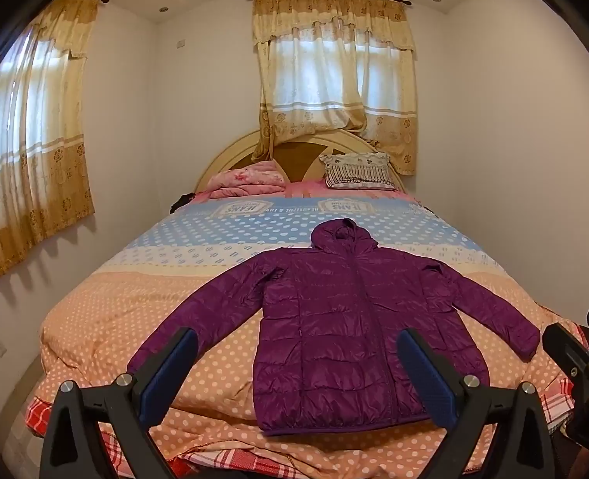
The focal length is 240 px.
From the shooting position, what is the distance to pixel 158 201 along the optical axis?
7.405 feet

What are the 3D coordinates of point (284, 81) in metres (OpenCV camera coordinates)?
(-0.086, -1.387, 1.753)

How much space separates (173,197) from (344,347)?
7.825ft

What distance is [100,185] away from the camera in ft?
4.566

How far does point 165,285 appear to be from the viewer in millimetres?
608

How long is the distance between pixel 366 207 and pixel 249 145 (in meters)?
1.245

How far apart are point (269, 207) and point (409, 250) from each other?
2.589 ft

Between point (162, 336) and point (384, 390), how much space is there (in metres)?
0.419

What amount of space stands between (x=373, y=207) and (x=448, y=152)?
1.370 metres

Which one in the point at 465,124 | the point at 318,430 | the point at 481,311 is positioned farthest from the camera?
the point at 465,124

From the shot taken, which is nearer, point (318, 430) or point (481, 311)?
point (318, 430)

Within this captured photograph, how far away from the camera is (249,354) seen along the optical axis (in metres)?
0.398

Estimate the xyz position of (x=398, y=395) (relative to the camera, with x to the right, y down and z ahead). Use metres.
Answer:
(0.158, 0.230, 0.277)

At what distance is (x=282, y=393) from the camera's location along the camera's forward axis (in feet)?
0.987

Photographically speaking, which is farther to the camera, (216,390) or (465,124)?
(465,124)

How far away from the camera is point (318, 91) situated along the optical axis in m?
1.762

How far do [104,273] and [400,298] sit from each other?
95.5 cm

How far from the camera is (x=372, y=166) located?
6.018 ft

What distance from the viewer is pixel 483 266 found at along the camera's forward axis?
2.114 ft

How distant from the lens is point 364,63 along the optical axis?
1652 mm

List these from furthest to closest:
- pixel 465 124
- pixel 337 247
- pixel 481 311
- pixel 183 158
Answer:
pixel 183 158 → pixel 465 124 → pixel 337 247 → pixel 481 311

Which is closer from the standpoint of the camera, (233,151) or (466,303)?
(466,303)

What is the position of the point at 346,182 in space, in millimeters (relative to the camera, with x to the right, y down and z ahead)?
(398, -439, 1779)
